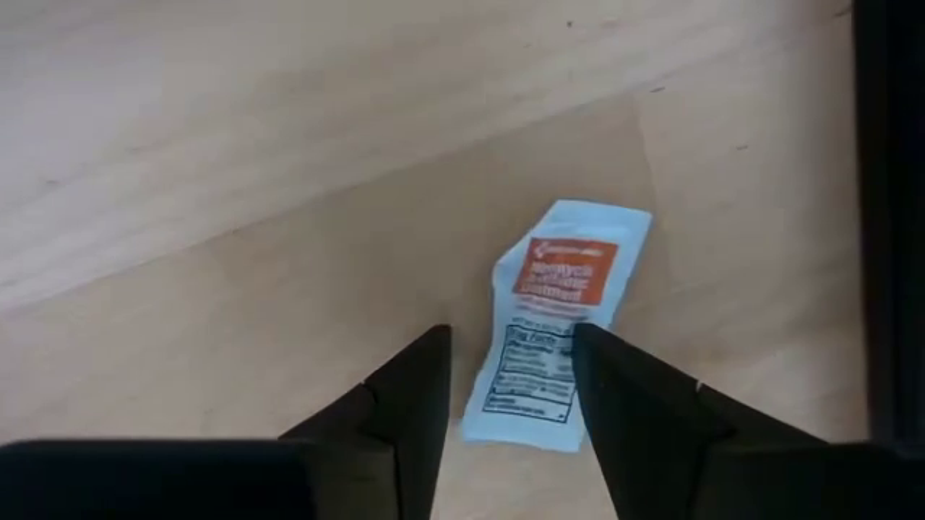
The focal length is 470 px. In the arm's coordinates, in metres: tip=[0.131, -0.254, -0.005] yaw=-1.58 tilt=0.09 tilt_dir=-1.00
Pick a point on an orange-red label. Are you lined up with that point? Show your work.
Orange-red label: at (567, 265)
Going straight down, the gripper lands at: (509, 341)
Gap right in the image ≈ 0.012 m
Gap up in the image ≈ 0.019 m
Image right, in the arm's axes = (cos(yaw), sin(yaw)) = (cos(-1.58), sin(-1.58)) = (-0.009, -1.000)
Image up, in the arm's axes = (-sin(yaw), cos(yaw)) = (1.000, -0.009)
Move = gap right × image right + gap up × image up = 0.012 × (-0.009, -1.000) + 0.019 × (1.000, -0.009) = (0.019, -0.012) m
Goal = tip + move = (0.131, -0.254) + (0.019, -0.012) = (0.150, -0.266) m
Length of the move = √(0.019² + (-0.012)²) = 0.022 m
Lined up (within 0.02 m)? 0.022 ≥ 0.02, so no
